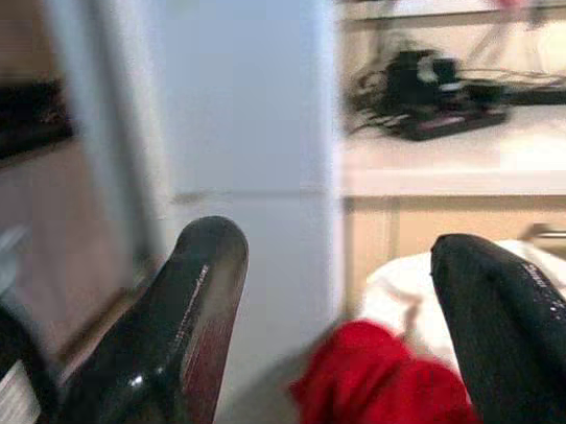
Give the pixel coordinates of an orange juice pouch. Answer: I don't see the orange juice pouch anywhere in the frame.
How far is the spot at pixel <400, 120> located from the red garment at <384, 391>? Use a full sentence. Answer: Measured point to point, the spot at pixel <400, 120> and the red garment at <384, 391> are 564 mm apart.
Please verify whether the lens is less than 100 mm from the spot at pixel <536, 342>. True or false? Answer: true
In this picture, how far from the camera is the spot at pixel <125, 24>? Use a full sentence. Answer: The distance between the lens and the spot at pixel <125, 24> is 300 mm.
